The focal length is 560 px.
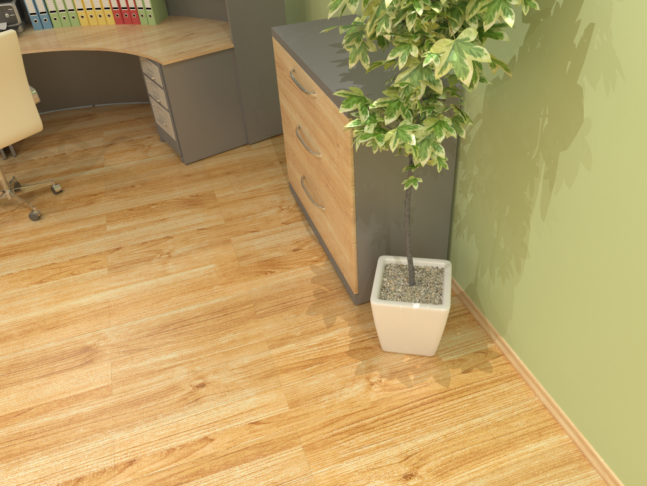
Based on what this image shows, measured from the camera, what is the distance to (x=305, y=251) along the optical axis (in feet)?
9.67

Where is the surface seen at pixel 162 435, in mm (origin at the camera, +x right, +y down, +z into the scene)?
(-602, 721, 2098)

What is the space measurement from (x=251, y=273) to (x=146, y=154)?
1.63 meters

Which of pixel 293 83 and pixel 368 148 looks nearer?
pixel 368 148

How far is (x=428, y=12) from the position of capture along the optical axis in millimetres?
1386

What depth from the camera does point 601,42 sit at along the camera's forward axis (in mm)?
1440

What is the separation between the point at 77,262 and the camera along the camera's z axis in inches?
118

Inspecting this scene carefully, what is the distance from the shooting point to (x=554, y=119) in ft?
5.53

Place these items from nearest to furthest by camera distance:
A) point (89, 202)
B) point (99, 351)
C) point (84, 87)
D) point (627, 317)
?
point (627, 317)
point (99, 351)
point (89, 202)
point (84, 87)

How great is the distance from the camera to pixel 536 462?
1.92 m

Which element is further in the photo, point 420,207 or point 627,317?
point 420,207

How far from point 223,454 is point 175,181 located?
2061 millimetres

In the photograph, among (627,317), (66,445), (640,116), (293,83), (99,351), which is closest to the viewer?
(640,116)

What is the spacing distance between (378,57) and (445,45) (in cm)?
104

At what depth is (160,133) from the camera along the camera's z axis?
401 centimetres

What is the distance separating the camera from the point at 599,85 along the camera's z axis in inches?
58.3

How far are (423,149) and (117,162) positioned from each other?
280 cm

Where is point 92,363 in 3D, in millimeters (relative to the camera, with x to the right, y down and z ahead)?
(-993, 518, 2410)

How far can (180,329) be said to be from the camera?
8.34 feet

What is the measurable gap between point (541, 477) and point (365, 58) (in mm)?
1493

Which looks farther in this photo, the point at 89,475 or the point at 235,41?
the point at 235,41

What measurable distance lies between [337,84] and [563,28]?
0.88 metres

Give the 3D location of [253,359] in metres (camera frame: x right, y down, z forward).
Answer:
(-0.30, 0.49, 2.37)
